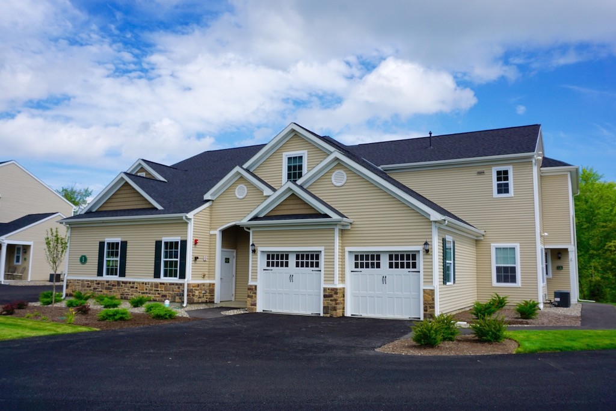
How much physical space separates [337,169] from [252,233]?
393 centimetres

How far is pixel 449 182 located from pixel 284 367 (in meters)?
14.5

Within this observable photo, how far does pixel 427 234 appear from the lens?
1582 centimetres

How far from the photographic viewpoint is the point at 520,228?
20.2 metres

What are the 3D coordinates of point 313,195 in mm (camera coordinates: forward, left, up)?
(17781, -184, 368)

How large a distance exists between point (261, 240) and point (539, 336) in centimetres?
968

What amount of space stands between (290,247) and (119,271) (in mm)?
8277

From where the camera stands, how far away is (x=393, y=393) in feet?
23.6

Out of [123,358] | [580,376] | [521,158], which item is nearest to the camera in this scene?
[580,376]

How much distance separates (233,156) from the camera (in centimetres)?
2744

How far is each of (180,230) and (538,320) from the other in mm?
13327

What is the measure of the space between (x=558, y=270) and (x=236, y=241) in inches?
581

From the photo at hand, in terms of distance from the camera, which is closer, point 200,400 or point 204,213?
point 200,400

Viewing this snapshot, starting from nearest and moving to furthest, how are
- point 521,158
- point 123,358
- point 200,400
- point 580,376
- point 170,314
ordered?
point 200,400 → point 580,376 → point 123,358 → point 170,314 → point 521,158

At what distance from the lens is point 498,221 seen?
20.5 metres

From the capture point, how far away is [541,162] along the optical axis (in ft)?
75.5

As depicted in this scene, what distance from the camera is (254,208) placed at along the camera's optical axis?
19578 mm

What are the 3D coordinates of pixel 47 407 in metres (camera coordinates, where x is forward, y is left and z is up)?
(6.46, 3.40, -2.63)

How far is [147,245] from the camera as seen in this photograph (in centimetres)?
2048

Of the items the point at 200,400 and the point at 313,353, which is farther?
the point at 313,353

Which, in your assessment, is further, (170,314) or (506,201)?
(506,201)

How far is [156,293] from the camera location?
1978 centimetres

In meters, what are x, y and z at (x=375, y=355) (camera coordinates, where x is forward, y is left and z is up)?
(10.24, -1.40, -3.11)
